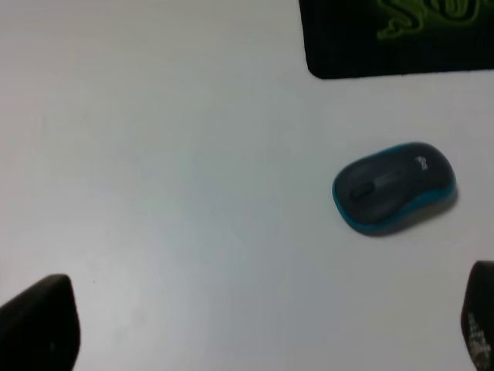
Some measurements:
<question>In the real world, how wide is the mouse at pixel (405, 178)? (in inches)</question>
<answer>2.2 inches</answer>
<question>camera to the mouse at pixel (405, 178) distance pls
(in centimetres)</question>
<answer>35.2 centimetres</answer>
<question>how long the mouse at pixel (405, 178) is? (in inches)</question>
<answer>3.6 inches</answer>
